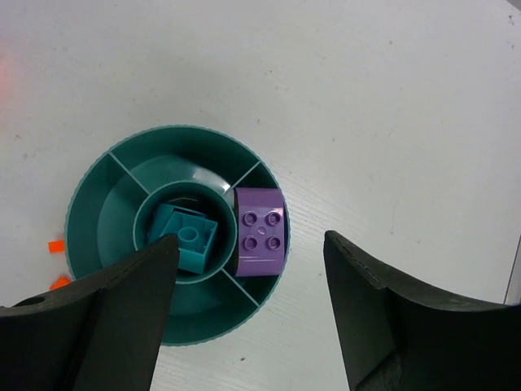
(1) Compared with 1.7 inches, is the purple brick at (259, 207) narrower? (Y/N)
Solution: Y
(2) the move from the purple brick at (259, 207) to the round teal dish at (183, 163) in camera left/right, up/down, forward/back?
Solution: 2.7 inches to the left, 1.5 inches up, 2.8 inches forward
